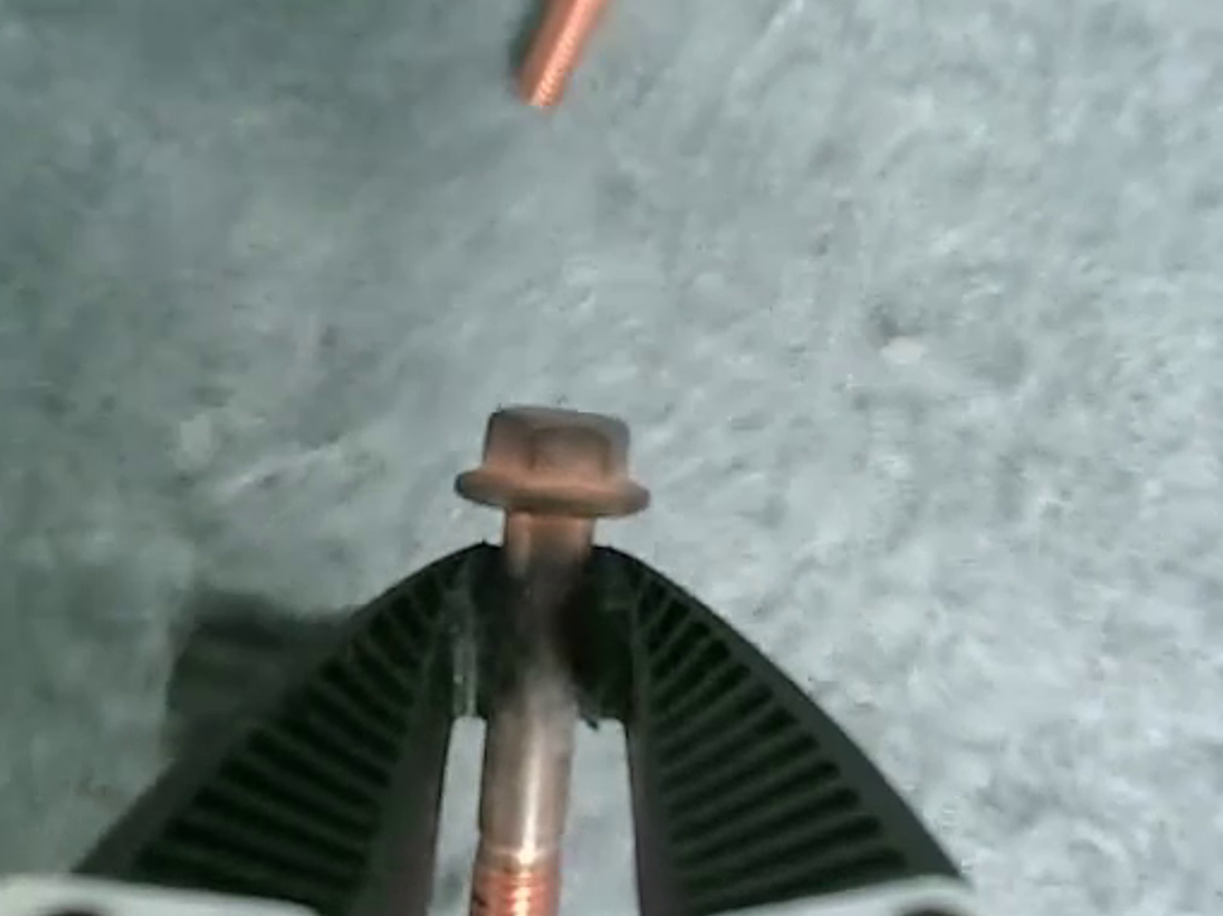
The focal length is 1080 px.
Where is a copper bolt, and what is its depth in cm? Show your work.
Location: (535, 521)
Edge pixels: (550, 408), (561, 892)
Apparent size = √((561 − 550)² + (892 − 408)²) = 484 px
Real size ≈ 5.1 cm
Depth = focal length × real size ÷ apparent size = 1080 × 5.1 ÷ 484 = 11.4 cm
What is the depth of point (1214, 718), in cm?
20.7
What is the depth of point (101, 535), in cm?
19.9
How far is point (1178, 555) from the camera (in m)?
0.203
